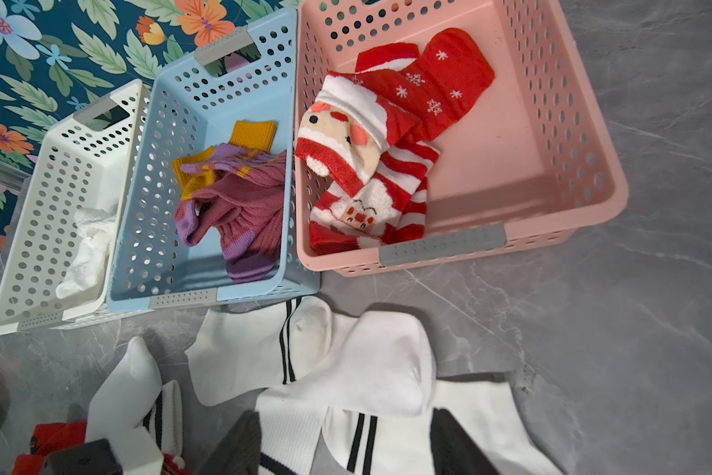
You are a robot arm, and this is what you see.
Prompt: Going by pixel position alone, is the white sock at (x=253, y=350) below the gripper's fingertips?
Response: No.

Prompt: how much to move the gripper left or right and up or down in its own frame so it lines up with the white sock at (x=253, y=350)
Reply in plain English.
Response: It's 0.090 metres to the left and 0.138 metres down.

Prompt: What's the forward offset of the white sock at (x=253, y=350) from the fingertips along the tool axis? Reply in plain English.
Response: Around 0.179 metres forward.

